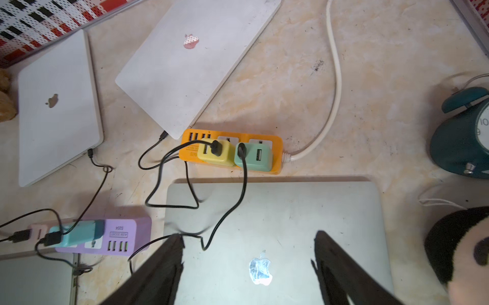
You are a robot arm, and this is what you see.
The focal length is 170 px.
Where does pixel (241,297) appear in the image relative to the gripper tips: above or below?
below
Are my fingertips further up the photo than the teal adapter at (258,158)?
no
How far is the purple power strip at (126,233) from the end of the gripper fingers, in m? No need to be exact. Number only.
0.26
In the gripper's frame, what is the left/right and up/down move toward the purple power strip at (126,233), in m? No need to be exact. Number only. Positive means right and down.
-0.19, 0.14
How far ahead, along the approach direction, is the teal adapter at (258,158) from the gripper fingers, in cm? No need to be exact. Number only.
11
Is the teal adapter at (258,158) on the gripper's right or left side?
right
